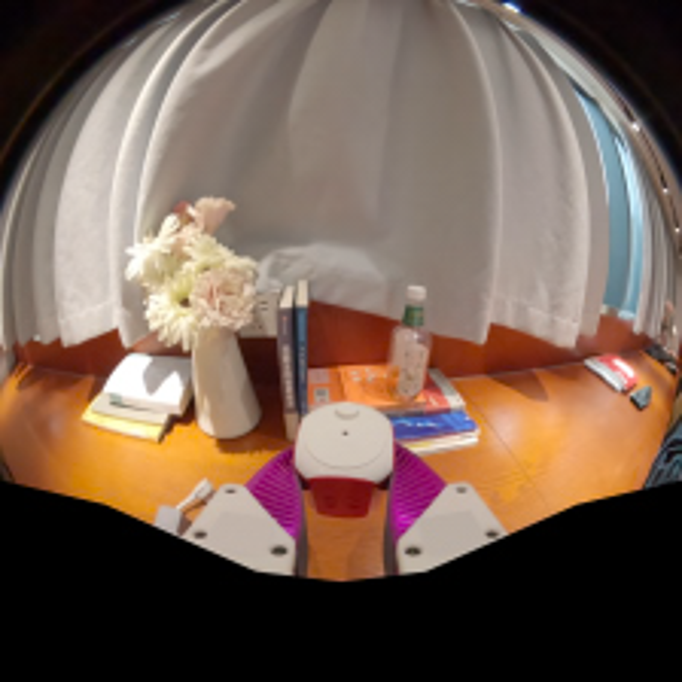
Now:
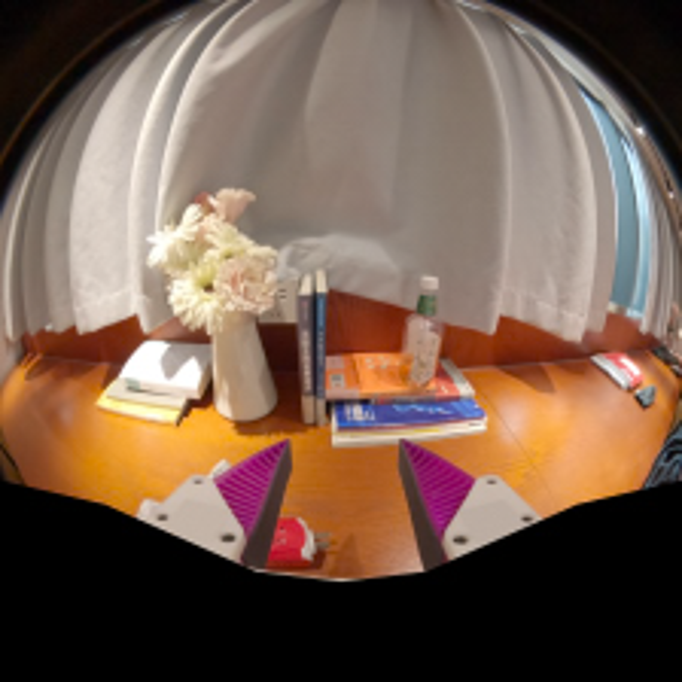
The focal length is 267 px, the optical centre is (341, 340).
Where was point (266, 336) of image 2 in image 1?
[247, 350]
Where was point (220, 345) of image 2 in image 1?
[199, 361]
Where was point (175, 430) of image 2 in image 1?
[157, 447]
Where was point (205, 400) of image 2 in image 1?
[187, 416]
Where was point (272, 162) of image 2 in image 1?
[253, 170]
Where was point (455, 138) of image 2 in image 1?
[442, 141]
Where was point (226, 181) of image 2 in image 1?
[206, 189]
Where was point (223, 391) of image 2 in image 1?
[205, 407]
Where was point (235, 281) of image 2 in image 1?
[212, 296]
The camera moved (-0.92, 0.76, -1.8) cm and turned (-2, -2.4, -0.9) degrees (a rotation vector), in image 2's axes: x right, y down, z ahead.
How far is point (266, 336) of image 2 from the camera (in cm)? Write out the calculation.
In image 1: (247, 350)
Lens distortion: small
With the camera's turn undone = (247, 350) rotated by (2, 2.4, 0.9) degrees = (259, 339)
Shift in x = 259 - 266 = -7 px, too small to triangulate
Depth by eye ≈ 56.8 cm
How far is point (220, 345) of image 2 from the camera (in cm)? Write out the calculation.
In image 1: (199, 361)
Lens distortion: too large to triangulate
Depth by eye ≈ 41.5 cm
